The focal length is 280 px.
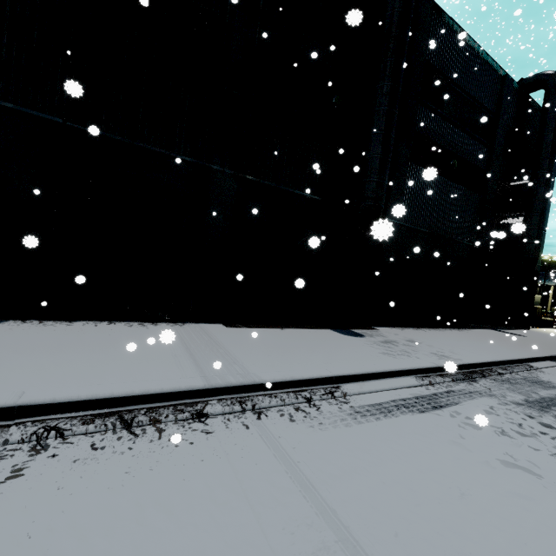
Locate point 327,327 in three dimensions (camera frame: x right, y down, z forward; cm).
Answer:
(193, 197, 1094)

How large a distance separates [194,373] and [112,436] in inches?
65.2

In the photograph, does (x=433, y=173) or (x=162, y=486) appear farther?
(x=162, y=486)

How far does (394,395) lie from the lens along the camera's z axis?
5824mm

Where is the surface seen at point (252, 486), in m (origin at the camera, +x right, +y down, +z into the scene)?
(-0.27, 2.19, 2.93)

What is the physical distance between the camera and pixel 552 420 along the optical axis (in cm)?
566

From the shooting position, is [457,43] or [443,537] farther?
[457,43]

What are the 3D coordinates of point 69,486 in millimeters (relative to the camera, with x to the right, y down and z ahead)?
(-1976, 1976, 2629)

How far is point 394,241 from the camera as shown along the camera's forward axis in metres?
12.8

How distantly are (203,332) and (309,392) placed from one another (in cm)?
377

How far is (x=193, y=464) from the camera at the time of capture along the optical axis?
3131 mm

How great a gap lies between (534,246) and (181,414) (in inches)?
828

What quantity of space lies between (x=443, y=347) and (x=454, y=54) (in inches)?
574

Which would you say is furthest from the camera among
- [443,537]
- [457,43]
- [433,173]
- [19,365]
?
[457,43]

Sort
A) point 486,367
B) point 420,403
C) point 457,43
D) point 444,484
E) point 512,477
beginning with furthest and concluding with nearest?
1. point 457,43
2. point 486,367
3. point 420,403
4. point 512,477
5. point 444,484

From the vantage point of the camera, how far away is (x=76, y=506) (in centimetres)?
245

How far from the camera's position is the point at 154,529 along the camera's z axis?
233 centimetres

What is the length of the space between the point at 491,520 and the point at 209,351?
5108 millimetres

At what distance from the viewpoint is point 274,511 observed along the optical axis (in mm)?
2660

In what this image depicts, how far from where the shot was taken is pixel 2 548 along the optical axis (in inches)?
80.6

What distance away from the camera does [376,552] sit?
2.39 meters

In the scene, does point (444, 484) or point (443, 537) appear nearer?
point (443, 537)

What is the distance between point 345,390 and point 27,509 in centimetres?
473
